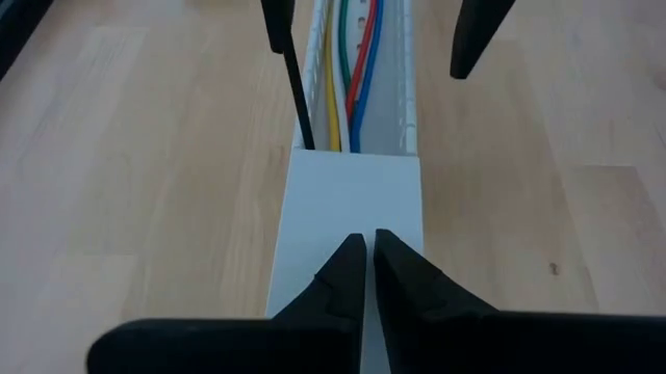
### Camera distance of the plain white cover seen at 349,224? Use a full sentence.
The estimated depth of the plain white cover seen at 349,224 from the camera is 11.6 cm.

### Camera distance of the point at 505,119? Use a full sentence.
The estimated depth of the point at 505,119 from the camera is 19.8 cm.

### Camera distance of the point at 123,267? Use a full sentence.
The estimated depth of the point at 123,267 from the camera is 16.2 cm.

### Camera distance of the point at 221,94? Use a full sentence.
The estimated depth of the point at 221,94 from the camera is 21.3 cm.

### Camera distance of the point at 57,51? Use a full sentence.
The estimated depth of the point at 57,51 from the camera is 23.7 cm.

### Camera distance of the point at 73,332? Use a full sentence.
The estimated depth of the point at 73,332 from the camera is 14.9 cm.

